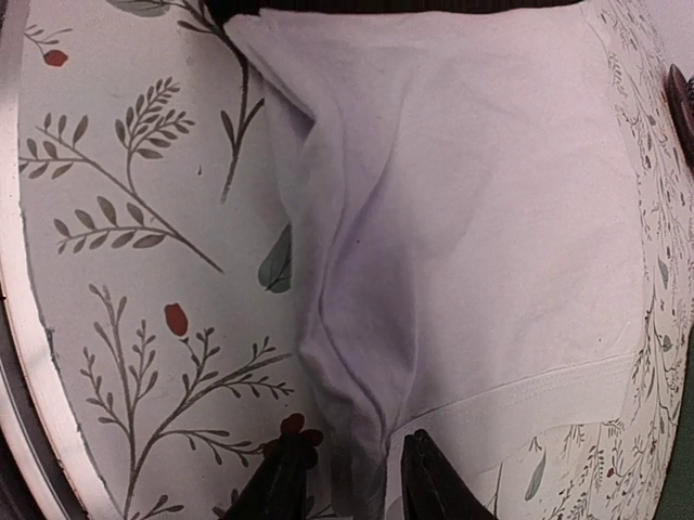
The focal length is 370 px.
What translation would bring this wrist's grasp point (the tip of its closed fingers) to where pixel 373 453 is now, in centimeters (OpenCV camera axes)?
(0.6, 0.6, 0.6)

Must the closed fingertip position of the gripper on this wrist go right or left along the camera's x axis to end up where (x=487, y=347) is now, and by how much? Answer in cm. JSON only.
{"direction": "right", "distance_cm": 4.5}

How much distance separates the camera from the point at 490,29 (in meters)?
0.130

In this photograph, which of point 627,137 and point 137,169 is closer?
point 137,169

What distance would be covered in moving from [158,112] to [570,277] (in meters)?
0.152

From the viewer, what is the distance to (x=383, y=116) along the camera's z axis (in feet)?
0.356

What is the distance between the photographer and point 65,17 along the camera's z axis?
75 millimetres

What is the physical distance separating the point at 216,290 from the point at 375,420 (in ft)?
0.188

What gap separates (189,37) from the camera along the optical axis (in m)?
0.092

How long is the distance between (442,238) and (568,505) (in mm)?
181

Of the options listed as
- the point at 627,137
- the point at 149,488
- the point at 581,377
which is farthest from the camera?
the point at 627,137

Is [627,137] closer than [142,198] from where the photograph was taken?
No

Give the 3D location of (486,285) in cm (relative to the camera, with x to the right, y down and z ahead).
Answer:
(4.6, 0.9, 11.8)

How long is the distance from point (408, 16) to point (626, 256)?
0.135 metres

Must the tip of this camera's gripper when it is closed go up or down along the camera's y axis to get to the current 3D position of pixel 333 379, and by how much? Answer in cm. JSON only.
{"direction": "up", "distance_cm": 1.9}

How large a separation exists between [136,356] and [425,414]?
87 mm

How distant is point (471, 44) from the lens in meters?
0.126

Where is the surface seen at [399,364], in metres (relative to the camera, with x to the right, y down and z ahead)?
(0.015, 0.031, 0.104)

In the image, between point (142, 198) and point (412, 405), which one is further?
point (412, 405)

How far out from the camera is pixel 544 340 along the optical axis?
0.121 m

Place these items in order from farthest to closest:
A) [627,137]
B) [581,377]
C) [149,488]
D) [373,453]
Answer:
[627,137] > [581,377] > [373,453] > [149,488]

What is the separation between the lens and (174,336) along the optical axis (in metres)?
0.086

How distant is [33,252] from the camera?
0.235 feet

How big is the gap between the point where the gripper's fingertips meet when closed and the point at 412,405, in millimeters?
24

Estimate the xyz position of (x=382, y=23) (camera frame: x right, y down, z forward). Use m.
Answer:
(0.012, -0.084, 0.114)

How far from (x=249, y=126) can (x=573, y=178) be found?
0.417 feet

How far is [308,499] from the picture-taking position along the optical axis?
0.096 meters
